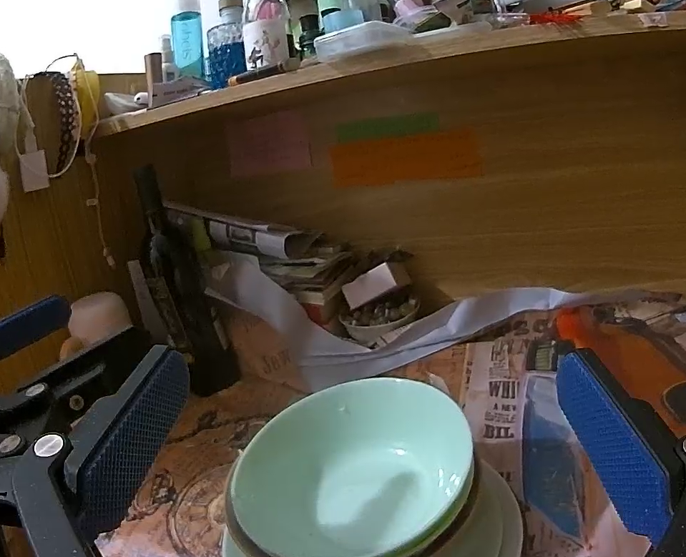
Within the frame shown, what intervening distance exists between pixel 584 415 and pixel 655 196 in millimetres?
503

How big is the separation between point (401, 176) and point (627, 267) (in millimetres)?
332

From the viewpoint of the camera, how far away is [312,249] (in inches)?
23.94

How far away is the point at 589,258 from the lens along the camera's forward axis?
512 millimetres

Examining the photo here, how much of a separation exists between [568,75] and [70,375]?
55.1cm

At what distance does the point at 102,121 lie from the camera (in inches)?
18.80

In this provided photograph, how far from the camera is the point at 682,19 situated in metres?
0.213

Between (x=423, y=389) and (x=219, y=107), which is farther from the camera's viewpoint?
(x=219, y=107)

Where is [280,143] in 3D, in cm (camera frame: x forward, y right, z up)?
(63.0, -9.5, 19.9)

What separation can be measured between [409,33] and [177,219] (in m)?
0.396

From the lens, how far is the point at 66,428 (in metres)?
0.104

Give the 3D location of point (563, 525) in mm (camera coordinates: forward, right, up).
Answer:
(246, 148, -178)

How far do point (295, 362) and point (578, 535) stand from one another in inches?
14.95

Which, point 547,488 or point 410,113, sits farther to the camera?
point 410,113

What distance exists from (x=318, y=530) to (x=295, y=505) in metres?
0.025

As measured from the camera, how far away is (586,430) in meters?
0.090

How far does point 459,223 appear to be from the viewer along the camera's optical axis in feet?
1.864

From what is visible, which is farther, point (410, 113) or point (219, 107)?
point (410, 113)

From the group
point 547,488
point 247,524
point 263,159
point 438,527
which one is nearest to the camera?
point 438,527

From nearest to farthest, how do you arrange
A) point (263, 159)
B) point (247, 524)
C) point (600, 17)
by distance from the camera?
point (247, 524) → point (600, 17) → point (263, 159)

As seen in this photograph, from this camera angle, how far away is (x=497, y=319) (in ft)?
1.841

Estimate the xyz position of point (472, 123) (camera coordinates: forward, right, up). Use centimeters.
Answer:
(51.2, 16.2, 19.3)

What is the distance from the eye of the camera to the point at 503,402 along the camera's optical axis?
0.414 metres
